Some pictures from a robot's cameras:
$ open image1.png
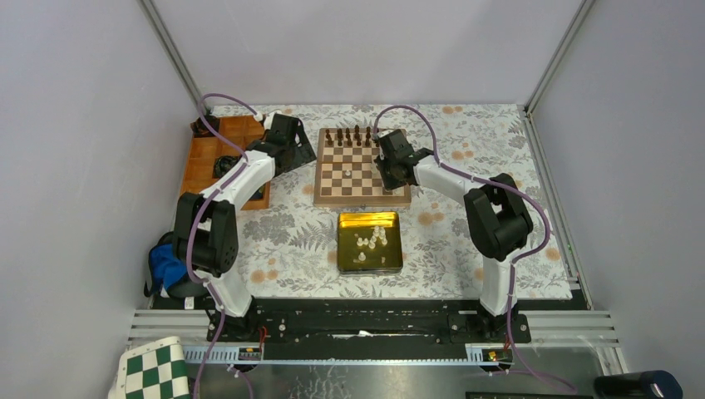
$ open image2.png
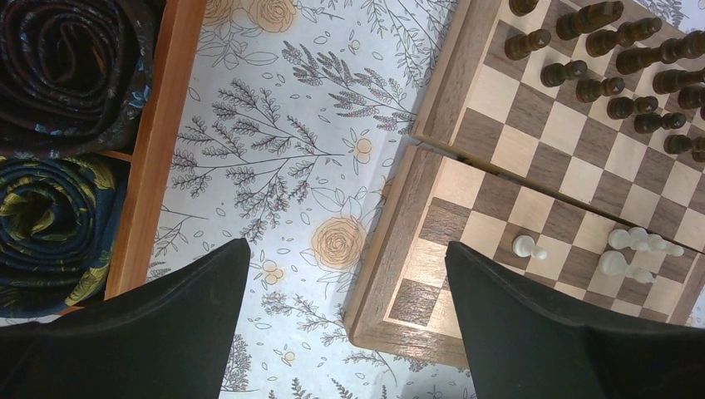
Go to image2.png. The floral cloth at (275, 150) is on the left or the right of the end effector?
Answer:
left
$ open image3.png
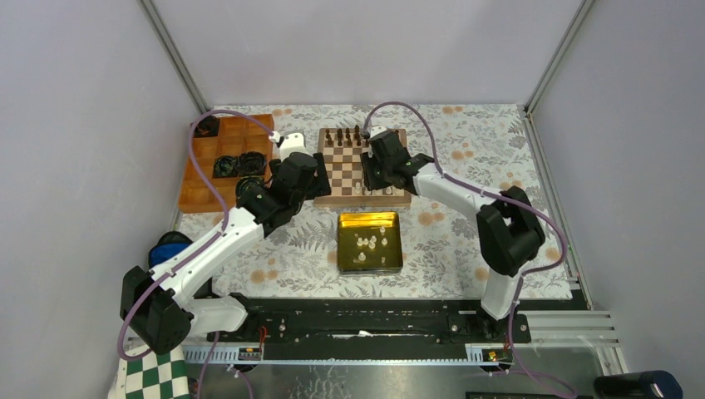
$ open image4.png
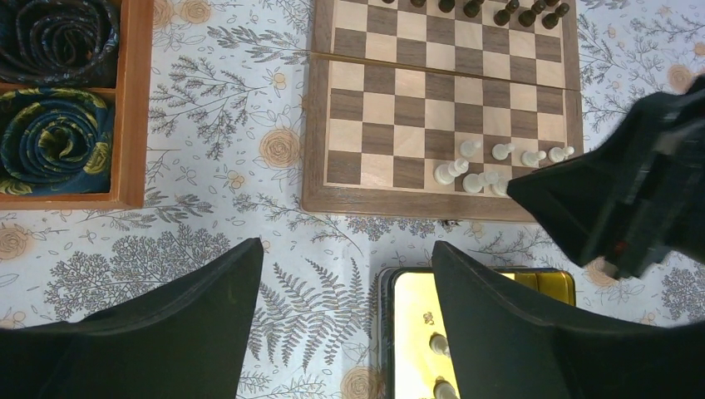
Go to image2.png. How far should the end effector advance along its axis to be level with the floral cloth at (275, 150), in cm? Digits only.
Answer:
9.9
